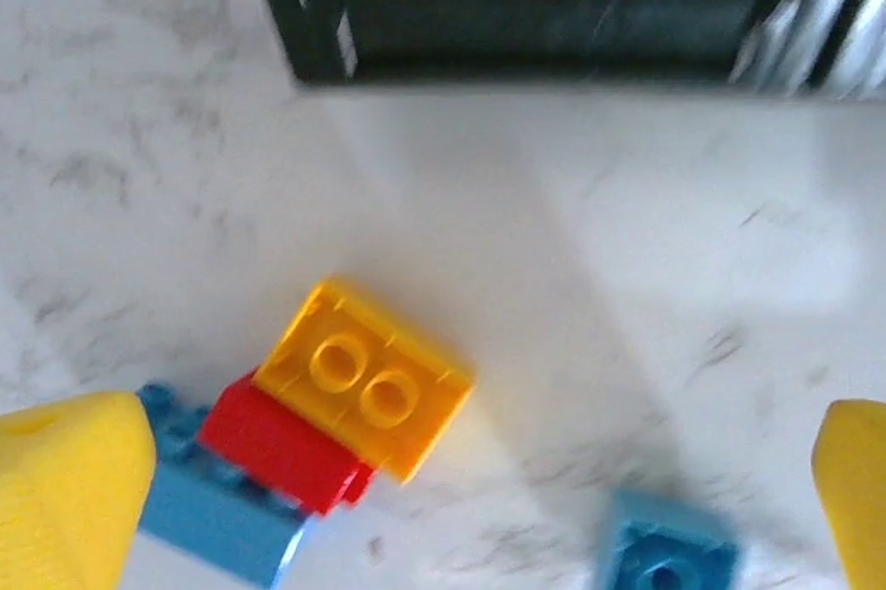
Input: If you scanned the image starting at its left edge, which would you reach last, the yellow brick at (361, 375) or the small blue brick at (666, 577)?
Output: the small blue brick
Input: Cropping away the lower part of the picture bit by bit, which of the small blue brick at (666, 577) or the yellow brick at (361, 375) is the last to remain?
Output: the yellow brick
Input: To avoid crossing, the arm entering from the image's left edge should take which object, the red brick at (286, 445) or the small blue brick at (666, 577)?
Output: the red brick
